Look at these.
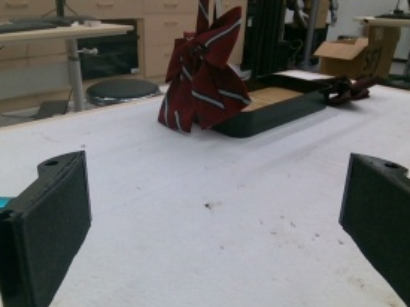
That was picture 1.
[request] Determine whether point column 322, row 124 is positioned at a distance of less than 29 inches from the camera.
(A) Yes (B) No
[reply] A
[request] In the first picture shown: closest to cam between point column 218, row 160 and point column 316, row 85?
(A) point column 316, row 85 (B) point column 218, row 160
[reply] B
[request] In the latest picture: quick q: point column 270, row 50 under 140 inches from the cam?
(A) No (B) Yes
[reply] B
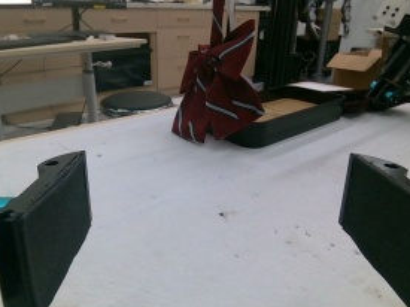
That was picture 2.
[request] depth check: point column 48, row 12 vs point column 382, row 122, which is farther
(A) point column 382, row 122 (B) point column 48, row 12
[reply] B
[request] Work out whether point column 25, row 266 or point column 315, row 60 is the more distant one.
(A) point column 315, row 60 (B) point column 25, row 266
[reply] A
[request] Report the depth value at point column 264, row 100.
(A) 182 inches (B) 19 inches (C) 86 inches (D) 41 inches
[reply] B
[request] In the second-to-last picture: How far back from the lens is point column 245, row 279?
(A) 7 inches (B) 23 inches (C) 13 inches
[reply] A
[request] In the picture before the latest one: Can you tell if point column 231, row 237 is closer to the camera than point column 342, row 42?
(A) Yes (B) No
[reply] A
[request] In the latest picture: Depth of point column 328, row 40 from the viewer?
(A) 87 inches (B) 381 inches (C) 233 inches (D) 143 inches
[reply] D
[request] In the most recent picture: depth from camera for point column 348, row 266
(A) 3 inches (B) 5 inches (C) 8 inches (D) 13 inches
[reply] C
